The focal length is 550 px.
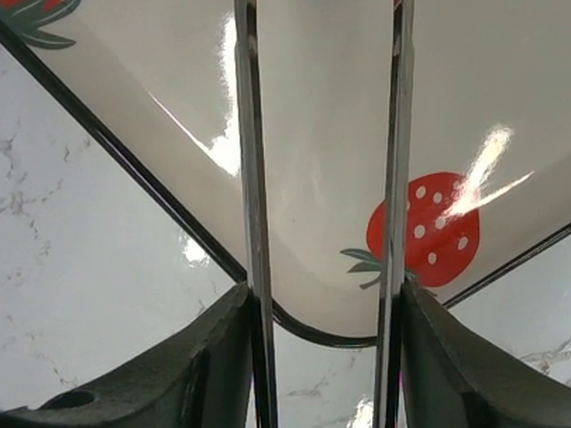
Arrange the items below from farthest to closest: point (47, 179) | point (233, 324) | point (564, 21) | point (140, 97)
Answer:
point (47, 179)
point (140, 97)
point (564, 21)
point (233, 324)

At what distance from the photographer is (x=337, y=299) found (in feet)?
0.803

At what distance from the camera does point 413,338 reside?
11.5cm

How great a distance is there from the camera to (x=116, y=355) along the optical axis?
0.276m

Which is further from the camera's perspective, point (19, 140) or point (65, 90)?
point (19, 140)

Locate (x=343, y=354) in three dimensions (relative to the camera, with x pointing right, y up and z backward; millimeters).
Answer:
(28, -68, -265)

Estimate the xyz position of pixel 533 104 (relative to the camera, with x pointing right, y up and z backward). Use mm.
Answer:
(95, 42, -205)

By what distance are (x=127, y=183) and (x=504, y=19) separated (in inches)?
6.37

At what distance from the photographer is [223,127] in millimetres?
221

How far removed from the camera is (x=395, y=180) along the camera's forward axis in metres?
0.223

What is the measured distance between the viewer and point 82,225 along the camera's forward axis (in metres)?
0.248

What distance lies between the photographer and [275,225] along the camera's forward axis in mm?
237

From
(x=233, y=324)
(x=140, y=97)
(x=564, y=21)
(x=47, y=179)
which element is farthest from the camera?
(x=47, y=179)

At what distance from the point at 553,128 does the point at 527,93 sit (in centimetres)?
1.8

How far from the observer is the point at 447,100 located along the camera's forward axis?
208 mm

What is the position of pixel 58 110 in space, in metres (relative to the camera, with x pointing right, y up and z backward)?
(-0.090, 0.041, -0.228)

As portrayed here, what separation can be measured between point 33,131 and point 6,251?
60 mm

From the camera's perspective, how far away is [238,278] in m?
0.231

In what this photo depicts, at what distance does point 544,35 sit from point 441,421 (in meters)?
0.164

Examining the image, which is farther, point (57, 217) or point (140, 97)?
point (57, 217)

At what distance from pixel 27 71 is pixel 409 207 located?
0.160 m

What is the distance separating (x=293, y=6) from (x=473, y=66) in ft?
0.229
